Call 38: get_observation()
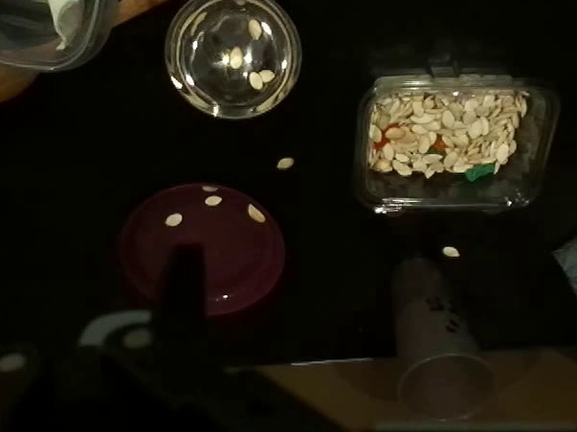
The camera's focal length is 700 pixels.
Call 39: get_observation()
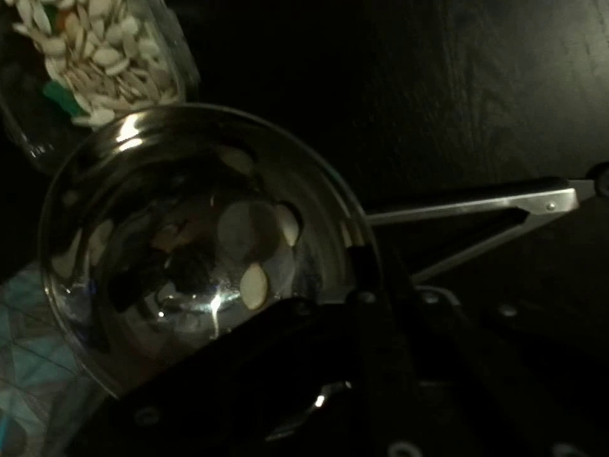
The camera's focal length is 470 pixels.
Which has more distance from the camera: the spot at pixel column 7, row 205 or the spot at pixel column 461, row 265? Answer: the spot at pixel column 7, row 205
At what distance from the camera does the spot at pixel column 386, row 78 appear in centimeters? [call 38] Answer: 68.7cm
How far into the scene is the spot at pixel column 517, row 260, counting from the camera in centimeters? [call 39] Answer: 34.2cm
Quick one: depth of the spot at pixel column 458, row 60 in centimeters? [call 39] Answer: 29.9cm
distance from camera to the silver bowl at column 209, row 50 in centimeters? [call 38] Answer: 63.5cm
